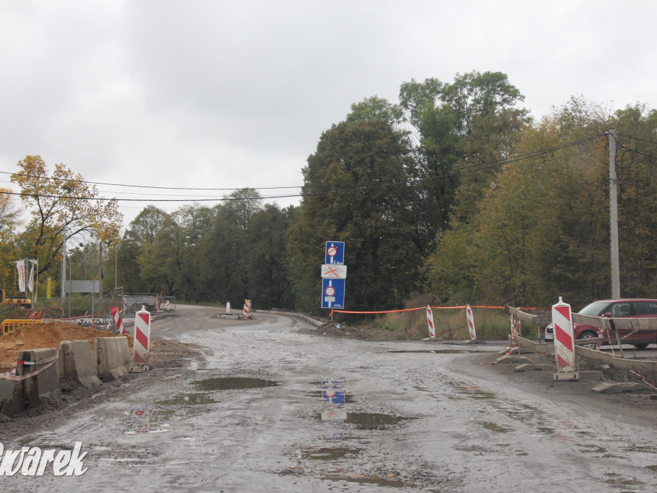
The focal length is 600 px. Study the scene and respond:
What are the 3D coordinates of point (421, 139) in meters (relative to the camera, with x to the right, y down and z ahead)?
(8.66, -9.89, 55.95)

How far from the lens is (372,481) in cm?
531

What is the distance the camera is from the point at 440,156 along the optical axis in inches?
2204

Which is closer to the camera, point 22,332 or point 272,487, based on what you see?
point 272,487

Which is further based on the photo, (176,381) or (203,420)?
(176,381)

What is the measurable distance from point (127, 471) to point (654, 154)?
31.0 meters

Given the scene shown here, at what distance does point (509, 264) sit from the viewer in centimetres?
3615

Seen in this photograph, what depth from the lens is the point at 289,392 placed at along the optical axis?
10.6m

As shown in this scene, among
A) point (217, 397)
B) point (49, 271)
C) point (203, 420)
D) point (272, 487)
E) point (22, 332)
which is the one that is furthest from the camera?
point (49, 271)

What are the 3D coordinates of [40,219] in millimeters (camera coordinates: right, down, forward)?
(-25349, -2391, 53890)

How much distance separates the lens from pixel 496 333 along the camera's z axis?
2654cm

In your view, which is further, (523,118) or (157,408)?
(523,118)

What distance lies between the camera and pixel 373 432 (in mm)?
7248

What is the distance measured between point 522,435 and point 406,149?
147 ft

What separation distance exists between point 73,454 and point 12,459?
556mm

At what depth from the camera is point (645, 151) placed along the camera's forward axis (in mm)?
29691

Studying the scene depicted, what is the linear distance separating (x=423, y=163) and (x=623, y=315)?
3852 centimetres

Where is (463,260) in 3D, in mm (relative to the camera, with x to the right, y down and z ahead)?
(9703, 1010, 43211)

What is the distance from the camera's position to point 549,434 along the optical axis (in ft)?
23.4

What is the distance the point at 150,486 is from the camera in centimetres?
514

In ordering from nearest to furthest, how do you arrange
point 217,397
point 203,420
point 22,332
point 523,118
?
point 203,420
point 217,397
point 22,332
point 523,118

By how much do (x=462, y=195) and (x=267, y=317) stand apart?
19.2 metres

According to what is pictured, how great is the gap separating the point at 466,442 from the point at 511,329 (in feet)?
41.1
